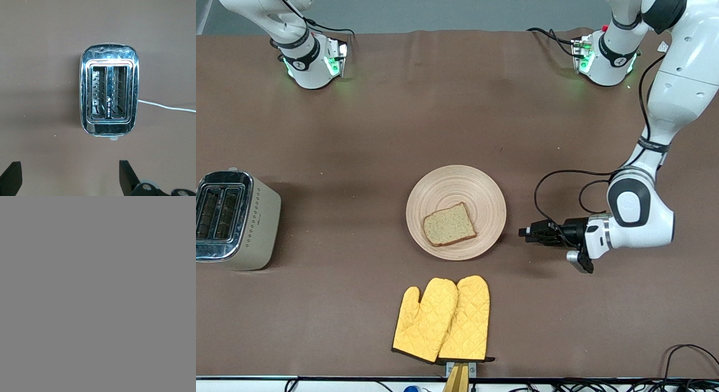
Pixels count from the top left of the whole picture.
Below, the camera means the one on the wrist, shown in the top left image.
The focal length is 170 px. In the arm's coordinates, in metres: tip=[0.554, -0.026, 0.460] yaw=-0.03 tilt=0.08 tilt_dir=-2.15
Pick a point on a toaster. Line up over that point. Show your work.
Toaster: pixel (109, 89)
Where the gripper would land: (80, 106)
Offset right in the picture ≈ 0.077 m
Offset up in the picture ≈ 0.044 m
Picture right, in the arm's axes = (cos(yaw), sin(yaw)) = (cos(-0.03), sin(-0.03)) = (1.000, -0.030)
Picture up, in the arm's axes = (-sin(yaw), cos(yaw)) = (0.030, 1.000)
Move = offset right × picture right + offset up × picture up = 0.077 × (1.000, -0.030) + 0.044 × (0.030, 1.000) = (0.078, 0.042) m
New position = tip + move = (0.554, -0.026) + (0.078, 0.042) = (0.632, 0.016) m
Distance to move = √(0.078² + 0.042²) = 0.089 m
Lined up before moving (within 0.02 m)? 0.089 ≥ 0.02, so no
